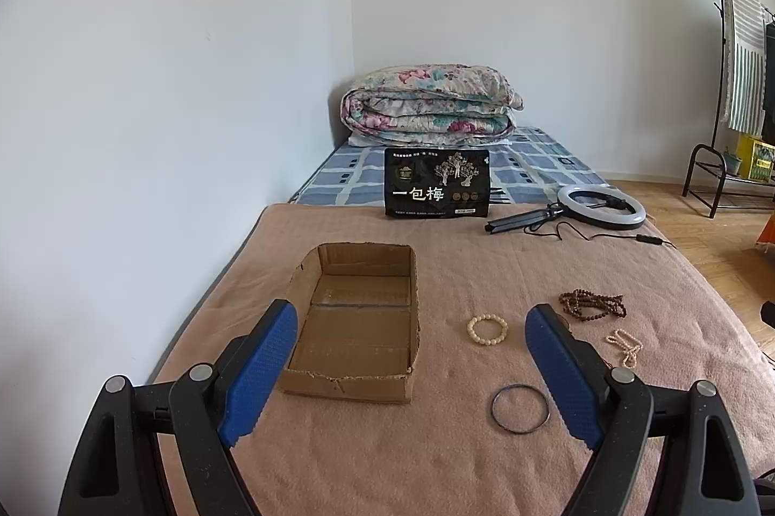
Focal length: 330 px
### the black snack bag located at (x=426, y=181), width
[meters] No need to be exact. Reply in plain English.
Edge to edge, the black snack bag located at (x=426, y=181) spans 0.15 m.

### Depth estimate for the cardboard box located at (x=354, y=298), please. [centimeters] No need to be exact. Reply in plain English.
The cardboard box located at (x=354, y=298) appears at a camera distance of 50 cm.

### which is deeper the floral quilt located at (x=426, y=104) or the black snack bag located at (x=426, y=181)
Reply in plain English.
Comparing how far the floral quilt located at (x=426, y=104) and the black snack bag located at (x=426, y=181) are from the camera, the farther is the floral quilt.

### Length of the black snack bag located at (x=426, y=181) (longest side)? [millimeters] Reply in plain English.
The overall length of the black snack bag located at (x=426, y=181) works out to 233 mm.

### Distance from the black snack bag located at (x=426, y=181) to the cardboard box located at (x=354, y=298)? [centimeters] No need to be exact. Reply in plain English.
The black snack bag located at (x=426, y=181) lies at a distance from the cardboard box located at (x=354, y=298) of about 32 cm.

